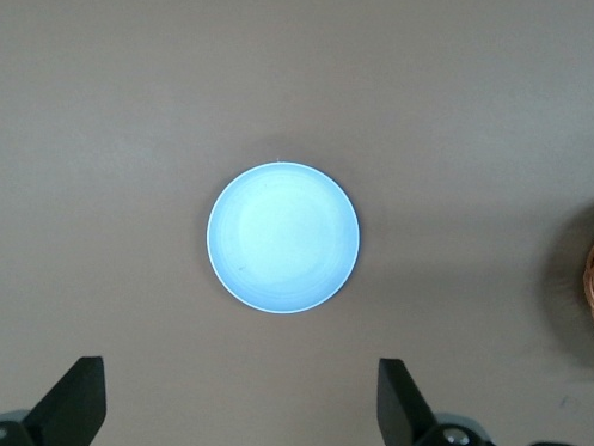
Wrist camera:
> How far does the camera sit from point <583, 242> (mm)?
650 millimetres
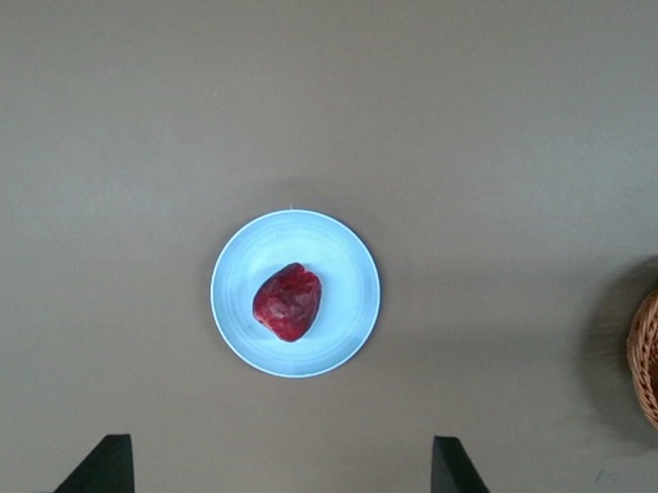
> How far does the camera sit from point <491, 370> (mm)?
630 millimetres
